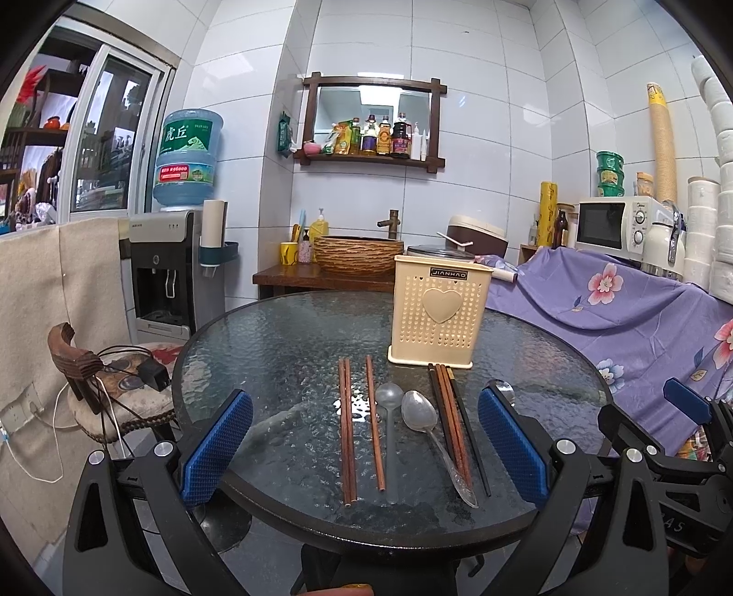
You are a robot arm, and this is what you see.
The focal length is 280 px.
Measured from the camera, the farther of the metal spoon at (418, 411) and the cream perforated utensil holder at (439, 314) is the cream perforated utensil holder.
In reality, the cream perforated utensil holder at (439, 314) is 13.3 centimetres wide.
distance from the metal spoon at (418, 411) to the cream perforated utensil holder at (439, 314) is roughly 15.7 centimetres
